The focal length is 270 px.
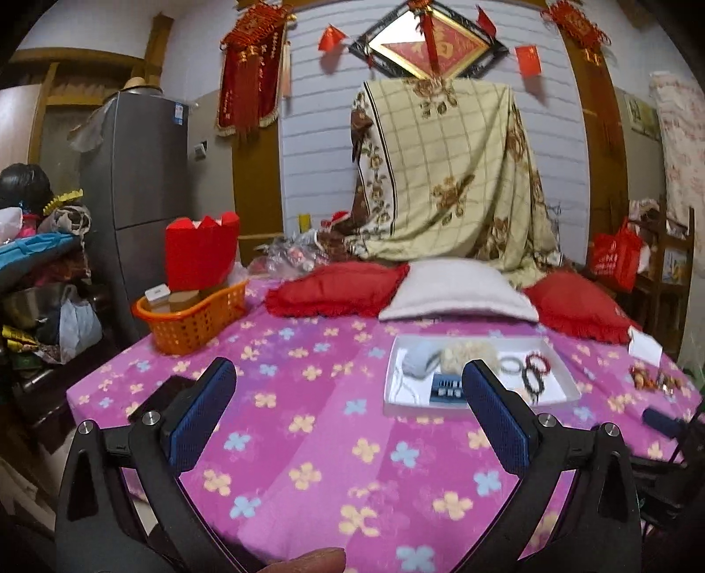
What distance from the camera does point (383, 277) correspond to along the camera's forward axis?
2.573 ft

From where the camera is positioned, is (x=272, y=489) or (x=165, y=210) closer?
(x=272, y=489)

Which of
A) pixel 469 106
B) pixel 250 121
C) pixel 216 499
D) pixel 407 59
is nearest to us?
pixel 216 499

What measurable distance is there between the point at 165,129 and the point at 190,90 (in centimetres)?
76.7

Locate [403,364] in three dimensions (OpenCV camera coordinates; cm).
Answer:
(9.8, 13.5, 46.5)

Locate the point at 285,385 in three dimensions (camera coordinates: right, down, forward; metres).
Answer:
(-0.115, 0.175, 0.462)

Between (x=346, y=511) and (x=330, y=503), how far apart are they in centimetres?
2.2

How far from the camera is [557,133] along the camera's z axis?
96.0 centimetres

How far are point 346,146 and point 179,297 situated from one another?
1.15 metres

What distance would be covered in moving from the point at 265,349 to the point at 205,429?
53.1 centimetres

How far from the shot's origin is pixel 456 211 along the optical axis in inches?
43.30

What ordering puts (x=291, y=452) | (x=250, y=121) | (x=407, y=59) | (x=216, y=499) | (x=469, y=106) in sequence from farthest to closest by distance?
(x=250, y=121)
(x=407, y=59)
(x=469, y=106)
(x=291, y=452)
(x=216, y=499)

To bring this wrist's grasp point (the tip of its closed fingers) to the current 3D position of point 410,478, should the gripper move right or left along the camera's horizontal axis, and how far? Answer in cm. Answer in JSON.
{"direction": "right", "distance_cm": 7.5}

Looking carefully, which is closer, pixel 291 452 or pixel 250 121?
pixel 291 452

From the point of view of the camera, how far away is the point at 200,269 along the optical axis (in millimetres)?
571

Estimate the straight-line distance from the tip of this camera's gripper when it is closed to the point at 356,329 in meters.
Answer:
0.53

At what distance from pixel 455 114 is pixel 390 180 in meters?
0.46

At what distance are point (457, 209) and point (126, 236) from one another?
1.53 meters

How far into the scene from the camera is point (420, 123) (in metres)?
1.05

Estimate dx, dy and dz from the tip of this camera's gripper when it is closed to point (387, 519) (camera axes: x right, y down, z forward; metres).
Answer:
(0.042, 0.216, 0.083)

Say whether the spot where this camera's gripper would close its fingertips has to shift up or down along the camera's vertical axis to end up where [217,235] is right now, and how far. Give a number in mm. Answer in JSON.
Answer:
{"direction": "up", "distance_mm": 159}

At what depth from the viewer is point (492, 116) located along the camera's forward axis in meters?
0.93

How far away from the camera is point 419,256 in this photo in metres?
1.07

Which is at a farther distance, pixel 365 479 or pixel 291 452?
pixel 291 452

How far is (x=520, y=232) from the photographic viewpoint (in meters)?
1.04

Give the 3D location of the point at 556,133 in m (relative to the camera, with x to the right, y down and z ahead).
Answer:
(1.124, -0.837, 0.963)

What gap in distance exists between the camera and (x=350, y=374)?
0.49m
